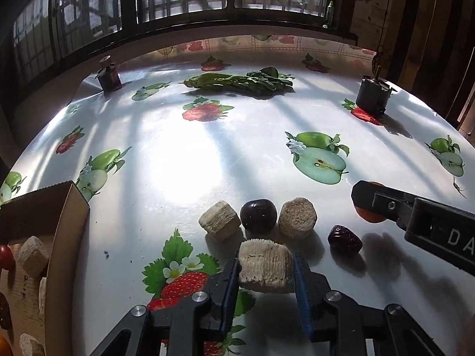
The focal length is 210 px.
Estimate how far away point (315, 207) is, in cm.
17.5
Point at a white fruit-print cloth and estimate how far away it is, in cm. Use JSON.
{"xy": [186, 164], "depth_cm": 19.7}
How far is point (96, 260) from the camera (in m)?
0.124
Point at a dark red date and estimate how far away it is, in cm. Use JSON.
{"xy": [345, 240], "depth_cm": 13.8}
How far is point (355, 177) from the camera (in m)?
0.204
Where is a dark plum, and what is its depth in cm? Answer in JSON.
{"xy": [259, 214], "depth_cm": 14.4}
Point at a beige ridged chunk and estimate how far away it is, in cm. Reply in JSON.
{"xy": [265, 268], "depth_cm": 10.4}
